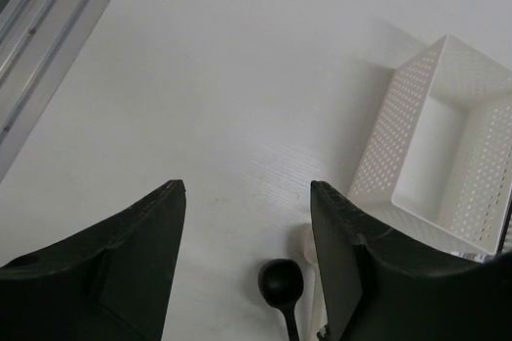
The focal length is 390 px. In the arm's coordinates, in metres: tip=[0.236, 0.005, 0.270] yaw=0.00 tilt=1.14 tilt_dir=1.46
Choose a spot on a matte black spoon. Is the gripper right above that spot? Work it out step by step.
Matte black spoon: at (281, 282)
Going straight down, the gripper lands at: (195, 222)
Offset right in the picture ≈ 0.087 m
Offset up in the picture ≈ -0.061 m
Picture right, in the arm's axes = (cos(yaw), sin(yaw)) = (cos(0.00), sin(0.00)) = (1.000, 0.000)
Picture up, in the arm's axes = (-sin(yaw), cos(yaw)) = (0.000, 1.000)
Move = offset right · picture right + offset up · picture up = 0.087 · (1.000, 0.000) + (-0.061) · (0.000, 1.000) = (0.087, -0.061) m
Target = tip + move = (0.236, 0.005) + (0.087, -0.061) = (0.323, -0.056) m
Distance to move = √(0.087² + (-0.061)²) = 0.106 m
Lined up (within 0.02 m)? 0.106 ≥ 0.02, so no
